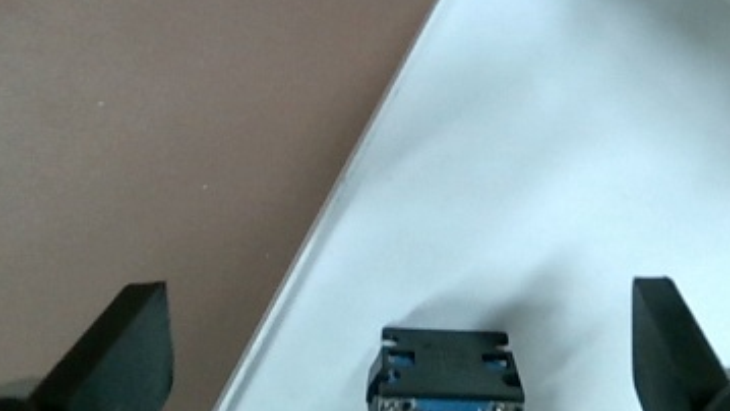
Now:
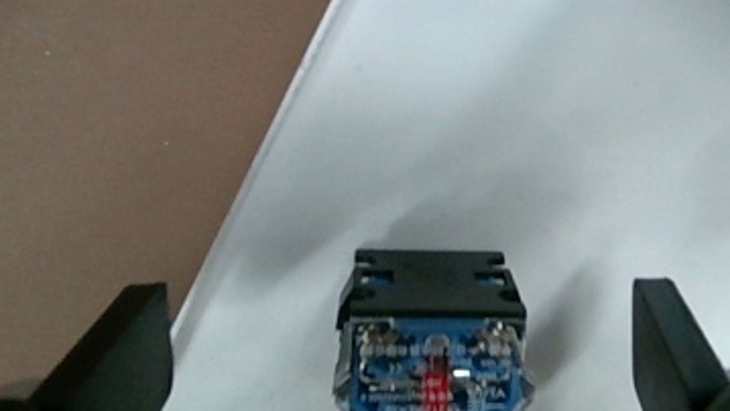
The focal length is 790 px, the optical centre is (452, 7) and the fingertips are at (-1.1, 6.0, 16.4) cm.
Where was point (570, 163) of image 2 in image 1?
[565, 258]
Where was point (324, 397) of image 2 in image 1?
out of view
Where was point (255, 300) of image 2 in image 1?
[297, 367]
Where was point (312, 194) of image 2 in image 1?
[347, 279]
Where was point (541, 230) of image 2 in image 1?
[540, 315]
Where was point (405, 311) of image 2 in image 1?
[425, 393]
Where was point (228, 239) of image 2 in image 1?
[275, 316]
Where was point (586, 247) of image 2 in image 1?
[579, 328]
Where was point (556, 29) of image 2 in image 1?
[558, 147]
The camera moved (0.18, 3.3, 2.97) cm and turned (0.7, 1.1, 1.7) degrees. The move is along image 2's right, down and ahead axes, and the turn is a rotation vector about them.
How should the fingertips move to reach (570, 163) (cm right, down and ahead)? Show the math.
In image 1: (565, 258)
Lens distortion: small
Corrected for the turn = (565, 258) rotated by (-0.7, -1.1, -1.7) degrees = (558, 265)
Disparity in y = 265 - 163 = 102 px
Pixels from centre = 265 - 7 = 258 px
Depth = (focal length × move down - pixels from centre × move ahead) / disparity = (790 × 3.3 - 258 × 2.97) / 102 = (2607 - 766.26) / 102 = 1840.74 / 102 = 18.0 cm
Right of the camera = (x - centre x) × depth / focal length = (570 - 452) × 18.0 / 790 = 2.7 cm
Down from the camera = (y - centre y) × depth / focal length = (163 - 7) × 18.0 / 790 = 3.6 cm
From the fingertips = (right, down, depth) - fingertips = (2.7, 3.6, 18.0) - (-1.1, 6.0, 16.4) = (3.8, -2.4, 1.6) cm
Would the fingertips close on that exact spot? no
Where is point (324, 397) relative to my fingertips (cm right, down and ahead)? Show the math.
In image 1: out of view, so can't triangulate
Depth by eye ≈ 18.1 cm
Right of the camera = (x - centre x) × depth / focal length = (324 - 452) × 18.1 / 790 = -2.9 cm
Down from the camera = (y - centre y) × depth / focal length = (397 - 7) × 18.1 / 790 = 8.9 cm
From the fingertips = (right, down, depth) - fingertips = (-2.9, 8.9, 18.1) - (-1.1, 6.0, 16.4) = (-1.8, 2.9, 1.7) cm
Would the fingertips close on that exact spot? no
